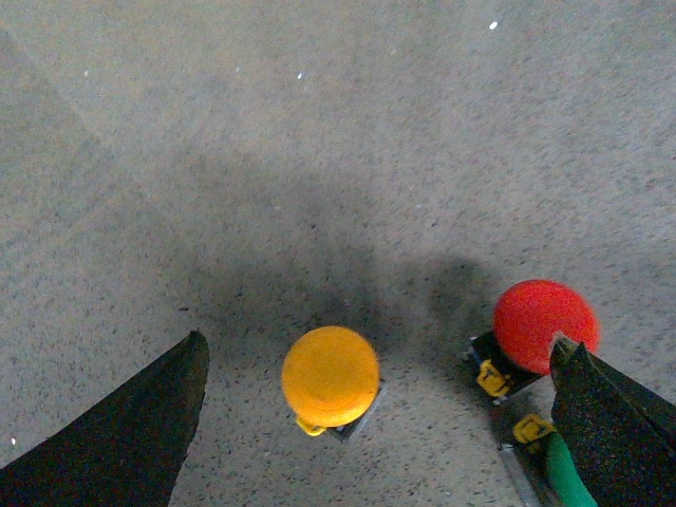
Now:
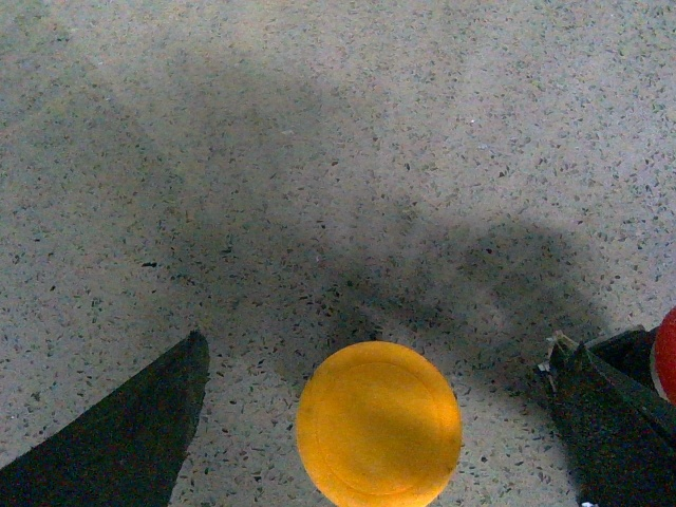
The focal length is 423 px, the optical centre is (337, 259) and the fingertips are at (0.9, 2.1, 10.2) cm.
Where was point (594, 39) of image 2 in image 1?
[494, 124]
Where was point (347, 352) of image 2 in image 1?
[310, 334]
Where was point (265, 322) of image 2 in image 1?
[268, 343]
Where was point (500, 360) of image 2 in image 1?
[437, 356]
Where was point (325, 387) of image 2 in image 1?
[297, 354]
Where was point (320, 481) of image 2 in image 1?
[296, 405]
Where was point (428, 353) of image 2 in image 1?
[385, 355]
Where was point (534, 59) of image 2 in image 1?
[454, 141]
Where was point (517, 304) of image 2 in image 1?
[448, 315]
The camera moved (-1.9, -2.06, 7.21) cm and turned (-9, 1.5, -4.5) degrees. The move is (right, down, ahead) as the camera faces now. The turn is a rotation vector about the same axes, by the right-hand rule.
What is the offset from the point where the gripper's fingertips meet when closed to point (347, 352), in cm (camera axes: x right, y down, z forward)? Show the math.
Match in image 1: (310, 334)
Lens distortion: small
Corrected for the turn = (310, 334) rotated by (9, -1.5, 4.5) degrees = (296, 264)
Disparity in y = 264 - 352 = -88 px
Pixels from centre = 264 - 259 = 5 px
Depth = (focal length * move down - pixels from centre * move ahead) / disparity = (423 * (-2.06) - 5 * 7.21) / (-88) = (-871.38 - 36.05) / (-88) = -907.43 / (-88) = 10.3 cm
Right of the camera = (x - centre x) * depth / focal length = (347 - 337) * 10.3 / 423 = 0.2 cm
Down from the camera = (y - centre y) * depth / focal length = (352 - 259) * 10.3 / 423 = 2.3 cm
Offset = (right, down, depth) - fingertips = (0.2, 2.3, 10.3) - (0.9, 2.1, 10.2) = (-0.7, 0.2, 0.1) cm
Is that point where the fingertips would close? yes
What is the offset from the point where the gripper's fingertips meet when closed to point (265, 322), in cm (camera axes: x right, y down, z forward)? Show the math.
Match in image 1: (268, 343)
Lens distortion: small
Corrected for the turn = (268, 343) rotated by (9, -1.5, 4.5) degrees = (254, 270)
Disparity in y = 270 - 322 = -52 px
Pixels from centre = 270 - 259 = 11 px
Depth = (focal length * move down - pixels from centre * move ahead) / disparity = (423 * (-2.06) - 11 * 7.21) / (-52) = (-871.38 - 79.31) / (-52) = -950.69 / (-52) = 18.3 cm
Right of the camera = (x - centre x) * depth / focal length = (265 - 337) * 18.3 / 423 = -3.1 cm
Down from the camera = (y - centre y) * depth / focal length = (322 - 259) * 18.3 / 423 = 2.7 cm
Offset = (right, down, depth) - fingertips = (-3.1, 2.7, 18.3) - (0.9, 2.1, 10.2) = (-4.0, 0.6, 8.1) cm
Is that point where the fingertips would close? no
